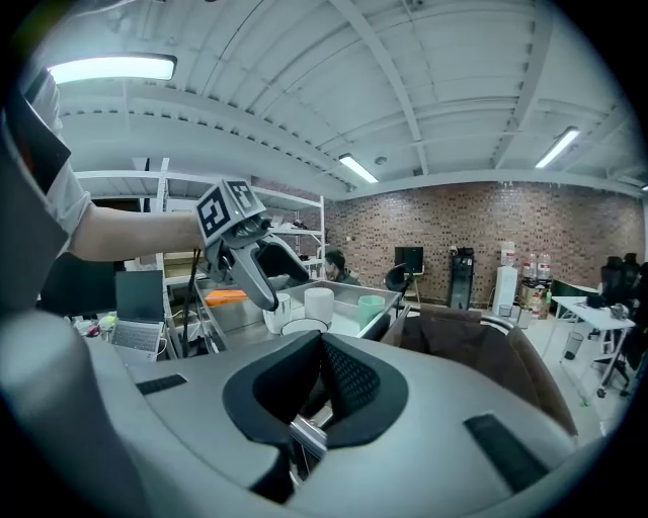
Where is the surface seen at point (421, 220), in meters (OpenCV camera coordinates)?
(1.973, -0.734, 2.633)

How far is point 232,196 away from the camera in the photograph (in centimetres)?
16.4

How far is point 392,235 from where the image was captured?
304.1 centimetres

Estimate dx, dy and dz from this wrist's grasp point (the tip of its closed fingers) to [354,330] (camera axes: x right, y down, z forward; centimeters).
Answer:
(10.3, 15.8, 30.0)

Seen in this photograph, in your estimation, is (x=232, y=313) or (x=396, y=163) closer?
(x=232, y=313)

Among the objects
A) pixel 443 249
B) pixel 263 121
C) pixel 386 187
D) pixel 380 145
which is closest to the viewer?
pixel 263 121

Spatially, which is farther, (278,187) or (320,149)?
(278,187)

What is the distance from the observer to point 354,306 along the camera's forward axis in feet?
1.778

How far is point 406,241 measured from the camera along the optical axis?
2.861 metres

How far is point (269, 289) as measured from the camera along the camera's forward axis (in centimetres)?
17.6

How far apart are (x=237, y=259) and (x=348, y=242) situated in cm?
366.4

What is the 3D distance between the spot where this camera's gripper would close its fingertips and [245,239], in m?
0.154

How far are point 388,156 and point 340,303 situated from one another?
9.215 feet

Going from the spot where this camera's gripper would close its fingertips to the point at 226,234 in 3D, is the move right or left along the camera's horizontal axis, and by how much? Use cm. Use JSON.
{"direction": "left", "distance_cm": 11.4}

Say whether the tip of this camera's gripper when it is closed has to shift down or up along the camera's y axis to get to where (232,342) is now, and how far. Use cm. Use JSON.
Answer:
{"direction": "down", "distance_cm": 15.7}

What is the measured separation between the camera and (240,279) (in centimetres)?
17.4

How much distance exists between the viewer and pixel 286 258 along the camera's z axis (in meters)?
0.267

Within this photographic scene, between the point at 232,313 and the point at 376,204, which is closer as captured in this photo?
the point at 232,313

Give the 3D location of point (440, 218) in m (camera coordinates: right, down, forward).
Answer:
(2.261, -0.744, 2.395)

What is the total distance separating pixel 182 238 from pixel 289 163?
8.753 ft

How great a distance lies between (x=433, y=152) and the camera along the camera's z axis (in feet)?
6.214

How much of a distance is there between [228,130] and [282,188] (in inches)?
94.24

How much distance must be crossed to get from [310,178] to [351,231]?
5.258 ft

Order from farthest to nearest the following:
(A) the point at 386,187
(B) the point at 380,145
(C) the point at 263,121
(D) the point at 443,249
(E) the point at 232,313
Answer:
(A) the point at 386,187 > (D) the point at 443,249 > (B) the point at 380,145 > (C) the point at 263,121 > (E) the point at 232,313

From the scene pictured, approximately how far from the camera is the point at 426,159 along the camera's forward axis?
2.135 m

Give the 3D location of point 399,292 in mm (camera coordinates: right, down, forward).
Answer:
(240, 110, 431)

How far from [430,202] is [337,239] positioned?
90.80 inches
